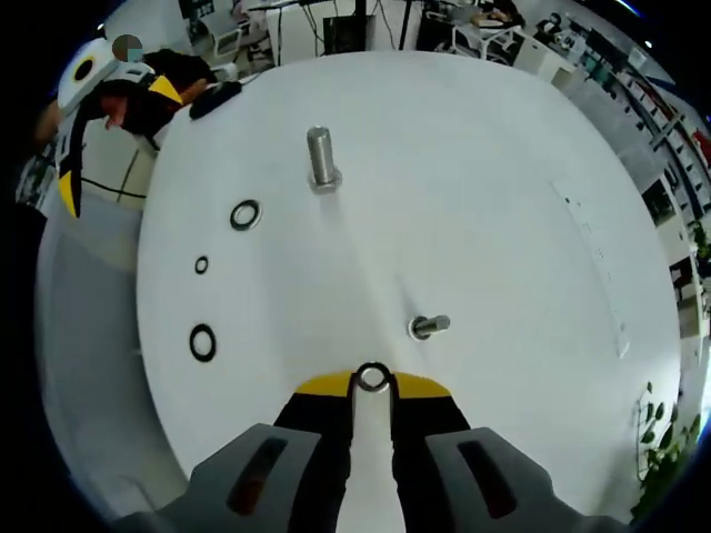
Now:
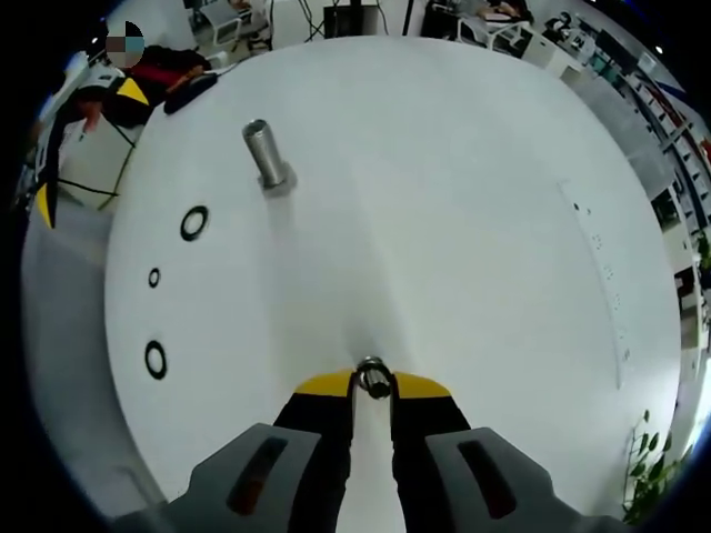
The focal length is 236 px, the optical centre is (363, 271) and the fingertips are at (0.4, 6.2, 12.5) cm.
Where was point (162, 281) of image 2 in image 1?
[211, 269]
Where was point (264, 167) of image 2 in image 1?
[318, 166]
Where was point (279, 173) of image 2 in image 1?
[330, 172]
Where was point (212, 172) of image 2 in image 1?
[257, 171]
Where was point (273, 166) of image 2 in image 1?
[326, 165]
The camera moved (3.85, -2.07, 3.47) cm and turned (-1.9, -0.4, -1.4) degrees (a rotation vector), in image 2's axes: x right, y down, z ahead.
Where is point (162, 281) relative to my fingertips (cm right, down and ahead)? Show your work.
Match in image 1: (211, 269)
Lens distortion: too large to triangulate
Estimated depth ≈ 15.5 cm
Right of the camera ≈ -18.2 cm
Down from the camera ≈ 0.9 cm
From the fingertips = (right, down, depth) - fingertips = (-18.2, 0.9, 15.5) - (0.4, 6.2, 12.5) = (-18.6, -5.3, 3.0) cm
Between the fingers? no
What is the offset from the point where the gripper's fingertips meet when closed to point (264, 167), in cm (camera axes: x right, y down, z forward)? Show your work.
Match in image 1: (318, 166)
Lens distortion: too large to triangulate
Estimated depth ≈ 14.9 cm
Right of the camera ≈ -7.2 cm
Down from the camera ≈ -7.6 cm
From the fingertips = (right, down, depth) - fingertips = (-7.2, -7.6, 14.9) - (0.4, 6.2, 12.5) = (-7.6, -13.8, 2.4) cm
Between the fingers? no
